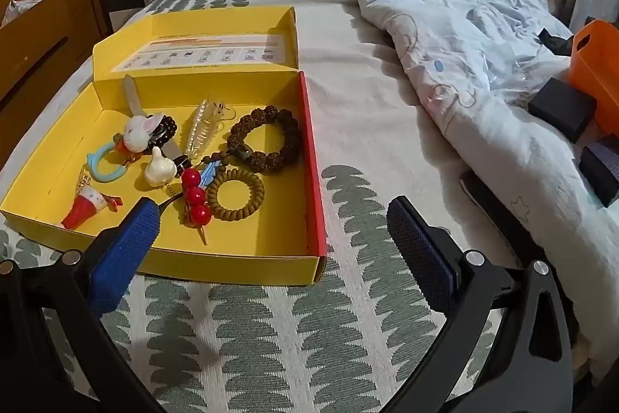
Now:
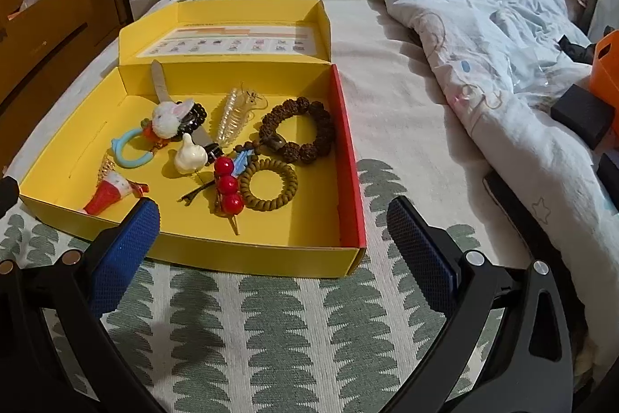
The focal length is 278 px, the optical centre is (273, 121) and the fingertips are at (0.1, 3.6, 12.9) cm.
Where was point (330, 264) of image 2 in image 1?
[296, 272]
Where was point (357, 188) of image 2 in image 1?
[320, 195]
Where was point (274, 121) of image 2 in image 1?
[242, 131]
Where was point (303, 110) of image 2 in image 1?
[272, 119]
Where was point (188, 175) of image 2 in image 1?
[159, 187]
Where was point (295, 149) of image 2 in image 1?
[262, 159]
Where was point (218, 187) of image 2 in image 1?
[186, 199]
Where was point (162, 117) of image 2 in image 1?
[132, 131]
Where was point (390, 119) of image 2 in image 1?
[361, 124]
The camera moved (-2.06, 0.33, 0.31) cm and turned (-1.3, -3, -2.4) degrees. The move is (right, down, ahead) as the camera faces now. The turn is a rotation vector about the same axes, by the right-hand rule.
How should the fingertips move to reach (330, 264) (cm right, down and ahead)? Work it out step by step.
In image 1: (296, 272)
Lens distortion: too large to triangulate
Estimated depth ≈ 17.3 cm
Right of the camera ≈ 3.9 cm
Down from the camera ≈ 9.9 cm
From the fingertips = (right, down, depth) - fingertips = (3.9, 9.9, 17.3) - (0.1, 3.6, 12.9) = (3.8, 6.3, 4.4) cm
Between the fingers? no
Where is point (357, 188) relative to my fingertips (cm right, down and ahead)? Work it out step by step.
In image 1: (320, 195)
Lens distortion: too large to triangulate
Estimated depth ≈ 19.5 cm
Right of the camera ≈ 6.2 cm
Down from the camera ≈ 4.9 cm
From the fingertips = (right, down, depth) - fingertips = (6.2, 4.9, 19.5) - (0.1, 3.6, 12.9) = (6.1, 1.3, 6.6) cm
Between the fingers? no
